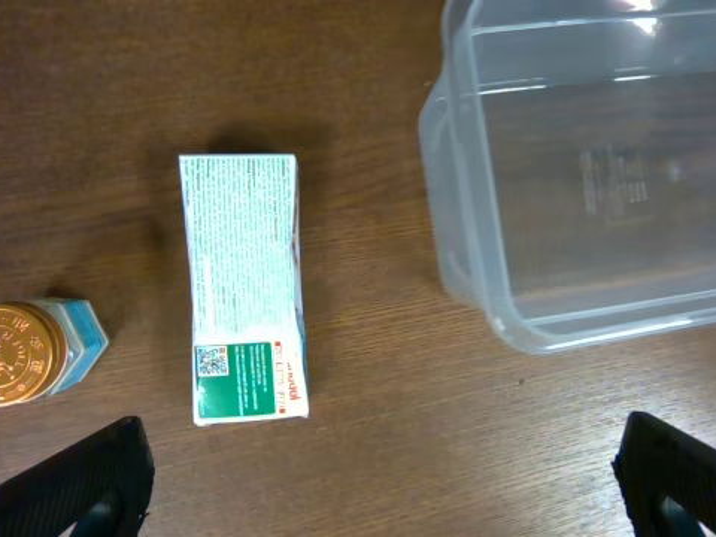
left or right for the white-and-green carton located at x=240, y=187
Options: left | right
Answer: left
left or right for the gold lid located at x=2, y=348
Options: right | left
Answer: left
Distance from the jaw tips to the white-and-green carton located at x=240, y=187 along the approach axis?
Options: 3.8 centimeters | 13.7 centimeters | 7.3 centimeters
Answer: 13.7 centimeters
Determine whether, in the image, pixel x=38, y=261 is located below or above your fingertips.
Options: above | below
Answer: above
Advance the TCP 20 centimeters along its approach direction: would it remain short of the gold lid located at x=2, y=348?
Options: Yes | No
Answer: No
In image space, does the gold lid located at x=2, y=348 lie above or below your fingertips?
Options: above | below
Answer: above
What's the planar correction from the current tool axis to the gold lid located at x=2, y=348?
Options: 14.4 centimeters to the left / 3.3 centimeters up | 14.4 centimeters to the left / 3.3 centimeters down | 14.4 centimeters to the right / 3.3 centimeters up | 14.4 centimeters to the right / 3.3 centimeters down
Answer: 14.4 centimeters to the left / 3.3 centimeters down
